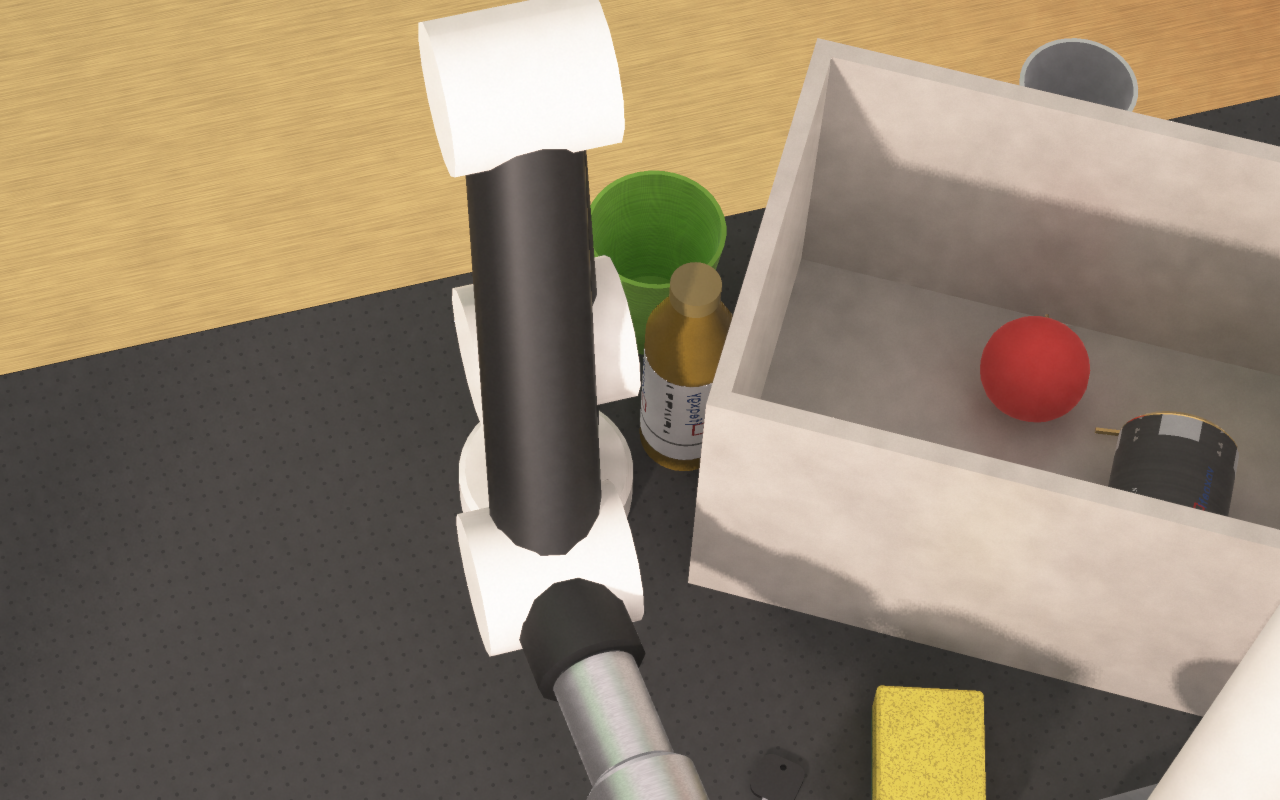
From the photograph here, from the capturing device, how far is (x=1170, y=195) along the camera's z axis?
5.094ft

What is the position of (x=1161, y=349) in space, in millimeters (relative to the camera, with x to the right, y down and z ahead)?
(339, -33, 1689)

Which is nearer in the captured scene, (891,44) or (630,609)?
(630,609)

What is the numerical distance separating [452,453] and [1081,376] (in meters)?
0.396

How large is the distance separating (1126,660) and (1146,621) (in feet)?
0.178

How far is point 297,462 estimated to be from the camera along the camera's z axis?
1632mm

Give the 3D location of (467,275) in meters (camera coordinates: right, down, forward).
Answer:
(-0.113, -0.082, 1.706)

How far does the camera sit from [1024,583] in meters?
1.482

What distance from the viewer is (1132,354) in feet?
5.533

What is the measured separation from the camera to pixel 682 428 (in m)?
1.590

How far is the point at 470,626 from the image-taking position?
157.9cm

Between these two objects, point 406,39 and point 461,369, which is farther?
point 406,39

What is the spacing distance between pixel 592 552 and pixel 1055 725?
320mm

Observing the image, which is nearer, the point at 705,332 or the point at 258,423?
the point at 705,332

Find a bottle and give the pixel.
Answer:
(682,366)

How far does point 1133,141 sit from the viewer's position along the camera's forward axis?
1519mm

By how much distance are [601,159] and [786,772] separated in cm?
130.3

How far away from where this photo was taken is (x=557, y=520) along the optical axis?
1.424 meters
